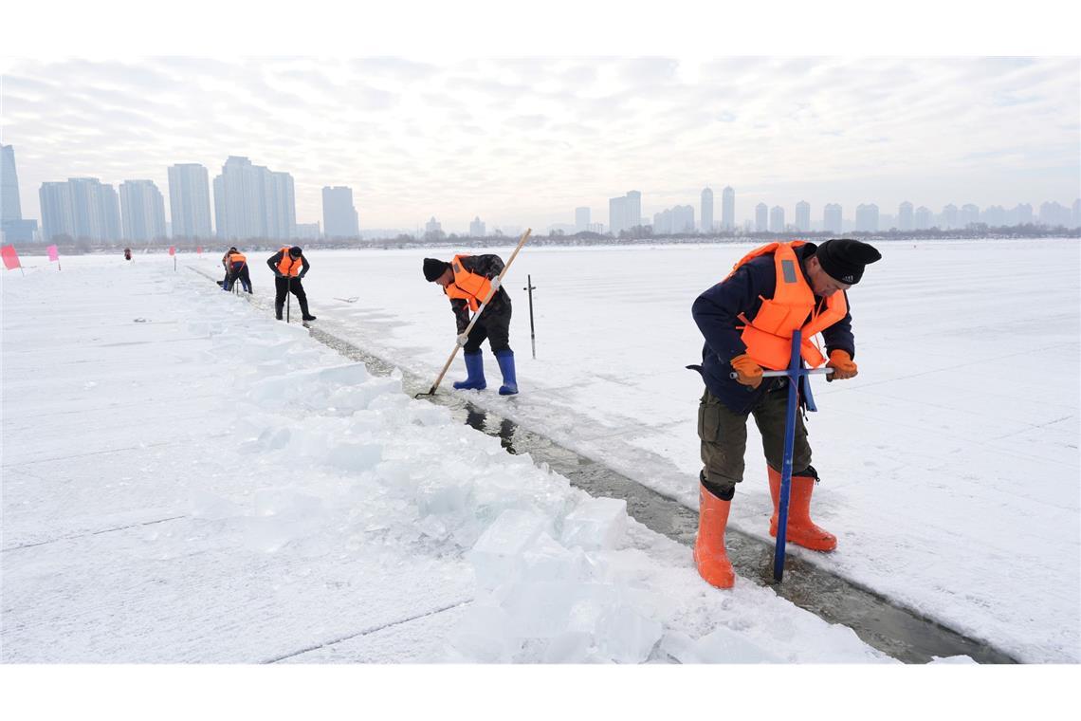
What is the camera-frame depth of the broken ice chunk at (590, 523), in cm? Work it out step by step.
Edges: (563, 523), (625, 523)
Physical span across the view ≈ 31.0 cm
Span in pixels = 625 - 563 = 62 px
Focal length ≈ 660 px
Depth = focal length * physical span / span in pixels = 660 * 31.0 / 62 = 330.0 cm
